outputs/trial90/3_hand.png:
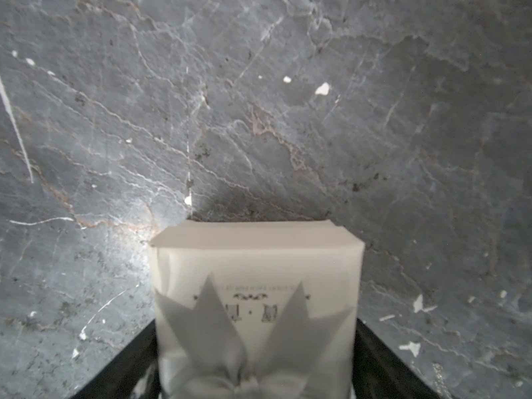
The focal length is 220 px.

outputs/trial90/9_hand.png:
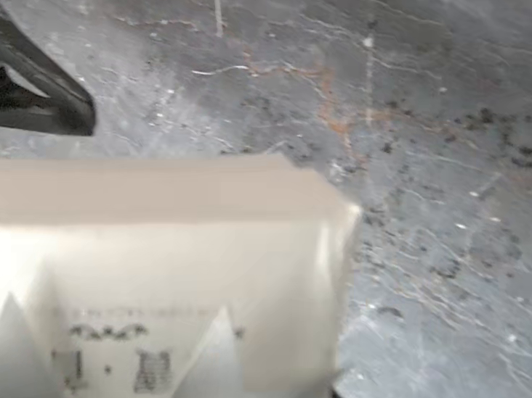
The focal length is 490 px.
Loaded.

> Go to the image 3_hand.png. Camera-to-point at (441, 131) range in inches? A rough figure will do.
Relative to the camera, the point at (441, 131) sits at a depth of 4 inches.
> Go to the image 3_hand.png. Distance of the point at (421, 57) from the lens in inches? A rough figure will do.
The point at (421, 57) appears at a camera distance of 4 inches.
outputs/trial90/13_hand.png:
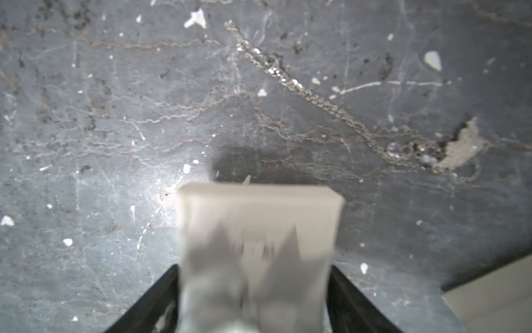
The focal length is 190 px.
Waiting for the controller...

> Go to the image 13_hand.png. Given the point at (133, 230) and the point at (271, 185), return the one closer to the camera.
Between the point at (133, 230) and the point at (271, 185), the one more in the foreground is the point at (271, 185).
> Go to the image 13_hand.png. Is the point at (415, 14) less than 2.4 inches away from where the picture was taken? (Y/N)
N.
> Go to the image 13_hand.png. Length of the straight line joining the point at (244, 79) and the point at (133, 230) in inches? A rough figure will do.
The direct distance between the point at (244, 79) and the point at (133, 230) works out to 5 inches.
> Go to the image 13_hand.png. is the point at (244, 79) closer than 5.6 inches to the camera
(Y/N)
Y.
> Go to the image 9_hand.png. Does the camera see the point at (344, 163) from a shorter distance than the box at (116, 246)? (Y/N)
N.
